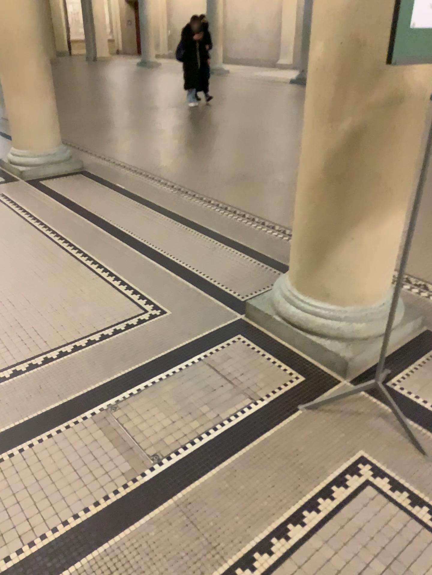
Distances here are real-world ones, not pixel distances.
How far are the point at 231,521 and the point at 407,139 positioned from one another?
1.67 metres

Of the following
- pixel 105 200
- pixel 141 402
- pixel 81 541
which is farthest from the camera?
pixel 105 200

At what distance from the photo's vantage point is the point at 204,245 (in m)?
3.74

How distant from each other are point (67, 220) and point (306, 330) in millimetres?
2590

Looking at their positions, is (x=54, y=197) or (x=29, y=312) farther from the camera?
(x=54, y=197)

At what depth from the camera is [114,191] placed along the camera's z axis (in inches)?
193

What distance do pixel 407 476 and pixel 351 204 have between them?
115 centimetres

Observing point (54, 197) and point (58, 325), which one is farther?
point (54, 197)

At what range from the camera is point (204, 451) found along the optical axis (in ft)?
6.29

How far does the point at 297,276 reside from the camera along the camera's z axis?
2.51m

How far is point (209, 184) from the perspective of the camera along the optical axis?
4945 millimetres

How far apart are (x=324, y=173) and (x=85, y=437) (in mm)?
1546

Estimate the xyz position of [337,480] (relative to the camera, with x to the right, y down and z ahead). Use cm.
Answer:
(46, 75, 178)

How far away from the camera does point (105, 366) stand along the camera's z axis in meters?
2.41

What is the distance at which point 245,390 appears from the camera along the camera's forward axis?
2244 millimetres

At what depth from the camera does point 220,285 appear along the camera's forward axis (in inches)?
124

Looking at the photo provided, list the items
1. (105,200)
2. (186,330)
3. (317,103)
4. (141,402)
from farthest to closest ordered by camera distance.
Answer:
(105,200)
(186,330)
(141,402)
(317,103)

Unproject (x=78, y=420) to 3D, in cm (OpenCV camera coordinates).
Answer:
(-59, 61, 207)

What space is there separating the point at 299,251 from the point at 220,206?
6.96 feet

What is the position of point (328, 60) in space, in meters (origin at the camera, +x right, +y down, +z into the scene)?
(0.46, -0.90, 1.95)

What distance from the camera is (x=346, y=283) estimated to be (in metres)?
2.34

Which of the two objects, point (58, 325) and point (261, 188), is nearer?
point (58, 325)

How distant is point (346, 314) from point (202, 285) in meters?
1.06
